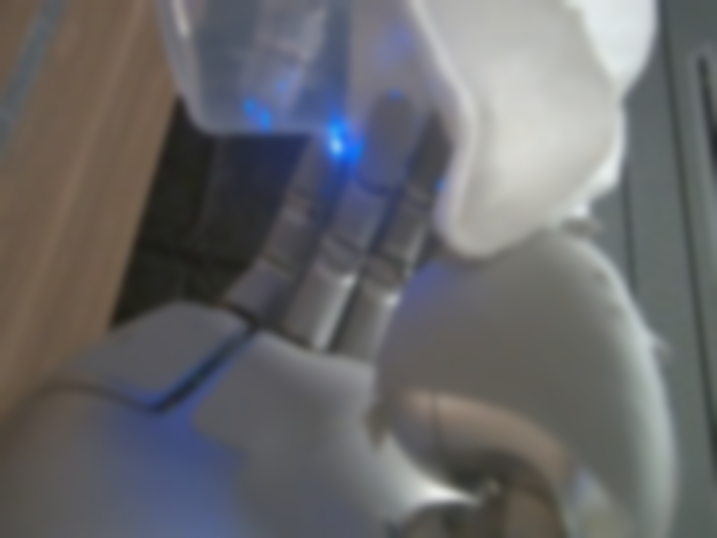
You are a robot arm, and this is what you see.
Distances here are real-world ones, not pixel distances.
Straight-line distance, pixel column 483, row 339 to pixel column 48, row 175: 376mm.
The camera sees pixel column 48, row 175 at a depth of 295mm.
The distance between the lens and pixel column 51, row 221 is 308mm.
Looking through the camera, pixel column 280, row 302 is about 103mm away.
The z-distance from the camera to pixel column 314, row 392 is 68mm.
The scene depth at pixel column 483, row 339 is 60mm.
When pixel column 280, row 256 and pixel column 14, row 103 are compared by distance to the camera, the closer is pixel column 280, row 256.
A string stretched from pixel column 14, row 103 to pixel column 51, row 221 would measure 95mm.
